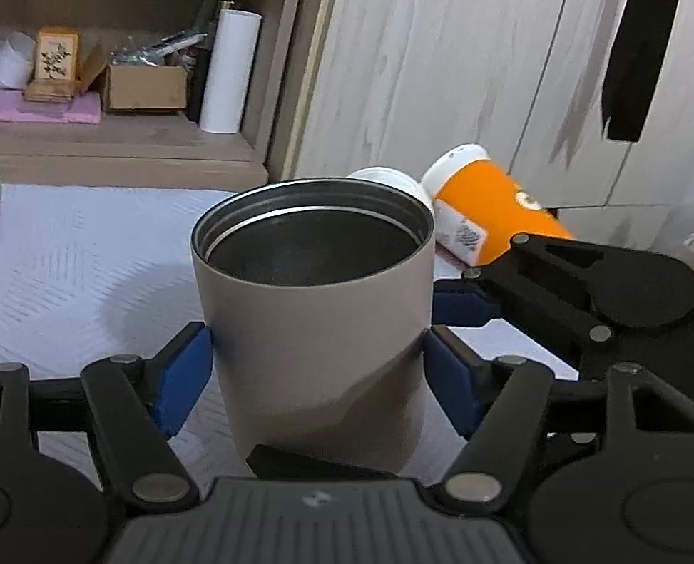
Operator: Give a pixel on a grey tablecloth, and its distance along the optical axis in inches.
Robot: (78, 254), 12 inches
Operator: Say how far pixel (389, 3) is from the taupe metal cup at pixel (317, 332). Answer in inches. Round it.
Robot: Best guess: 23 inches.
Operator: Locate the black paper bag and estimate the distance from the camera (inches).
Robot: I can't tell, because I don't see any black paper bag.
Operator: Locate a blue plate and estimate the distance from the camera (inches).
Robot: This image doesn't seem to have a blue plate in it.
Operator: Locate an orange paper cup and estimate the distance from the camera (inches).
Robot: (492, 212), 15 inches
